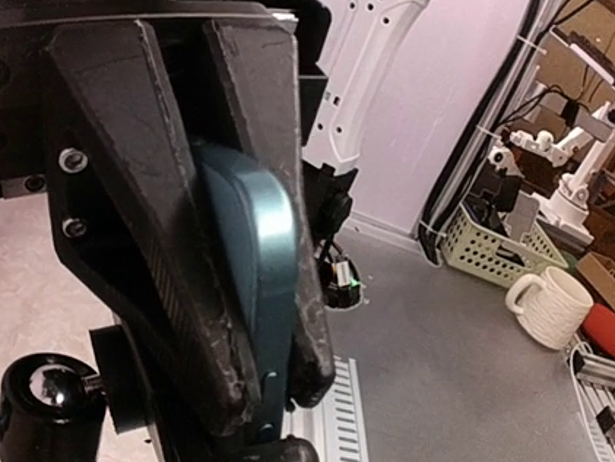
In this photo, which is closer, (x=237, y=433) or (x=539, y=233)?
(x=237, y=433)

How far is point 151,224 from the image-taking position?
0.082 metres

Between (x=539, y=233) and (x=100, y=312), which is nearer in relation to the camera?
(x=100, y=312)

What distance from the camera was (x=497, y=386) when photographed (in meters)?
0.565

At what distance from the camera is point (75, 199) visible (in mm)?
106

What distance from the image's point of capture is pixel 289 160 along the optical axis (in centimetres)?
9.5

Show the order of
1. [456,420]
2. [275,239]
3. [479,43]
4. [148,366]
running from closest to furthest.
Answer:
[275,239], [148,366], [456,420], [479,43]

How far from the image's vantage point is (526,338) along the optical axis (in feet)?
2.282

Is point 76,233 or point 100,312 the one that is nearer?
point 76,233

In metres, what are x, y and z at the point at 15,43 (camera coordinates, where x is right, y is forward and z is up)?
(-0.059, 0.090, 0.040)

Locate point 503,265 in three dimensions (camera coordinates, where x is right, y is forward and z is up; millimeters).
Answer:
(307, 769, -51)

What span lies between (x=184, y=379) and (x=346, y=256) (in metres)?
0.573

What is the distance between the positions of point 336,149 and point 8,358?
0.334 meters

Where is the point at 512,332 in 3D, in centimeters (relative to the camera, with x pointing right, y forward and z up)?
(29.6, 69.4, -14.1)

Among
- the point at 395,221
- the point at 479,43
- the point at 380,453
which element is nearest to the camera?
the point at 380,453

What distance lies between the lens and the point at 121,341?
0.364 ft

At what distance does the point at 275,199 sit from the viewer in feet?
0.254

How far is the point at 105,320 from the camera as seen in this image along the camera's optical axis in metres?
0.413

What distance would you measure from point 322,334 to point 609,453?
64.9 centimetres

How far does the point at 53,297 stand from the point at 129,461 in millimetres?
170

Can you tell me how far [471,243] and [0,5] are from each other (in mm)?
735

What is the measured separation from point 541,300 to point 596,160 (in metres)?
0.691

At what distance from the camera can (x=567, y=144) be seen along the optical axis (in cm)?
114.1
